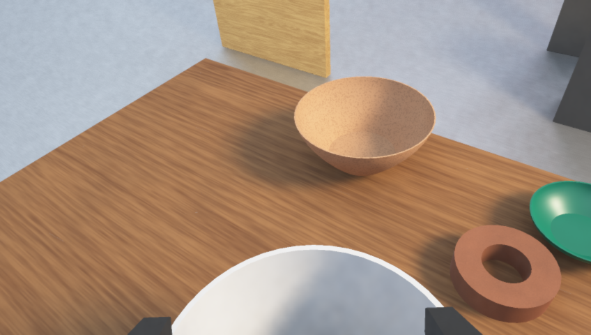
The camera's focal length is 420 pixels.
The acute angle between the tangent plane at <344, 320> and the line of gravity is 6°.
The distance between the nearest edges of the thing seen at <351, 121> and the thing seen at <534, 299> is 0.074 metres.
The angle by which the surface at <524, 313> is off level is 90°.
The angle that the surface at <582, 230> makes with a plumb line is 90°.
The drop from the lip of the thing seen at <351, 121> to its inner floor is 0.046 metres.
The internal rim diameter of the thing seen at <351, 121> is 0.121 metres.
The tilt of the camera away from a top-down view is 48°.
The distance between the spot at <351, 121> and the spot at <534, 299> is 0.227 metres.
